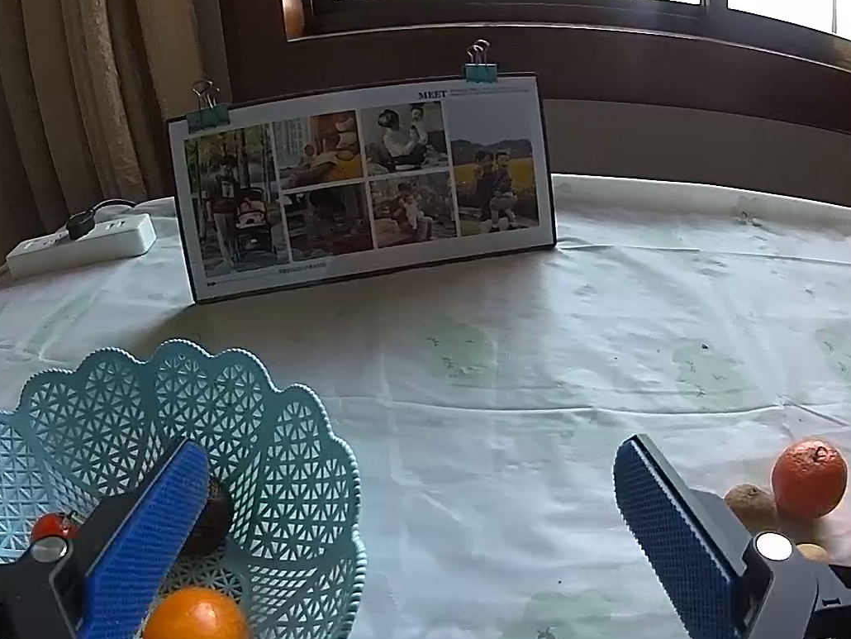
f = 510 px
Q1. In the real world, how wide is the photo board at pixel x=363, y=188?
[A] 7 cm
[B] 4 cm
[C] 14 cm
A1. C

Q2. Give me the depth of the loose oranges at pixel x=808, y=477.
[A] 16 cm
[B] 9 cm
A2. A

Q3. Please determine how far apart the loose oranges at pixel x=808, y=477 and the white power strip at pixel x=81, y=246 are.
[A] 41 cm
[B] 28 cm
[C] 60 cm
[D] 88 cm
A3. C

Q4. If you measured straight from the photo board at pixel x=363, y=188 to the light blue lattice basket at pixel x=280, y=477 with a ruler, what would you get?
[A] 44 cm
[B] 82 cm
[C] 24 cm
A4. C

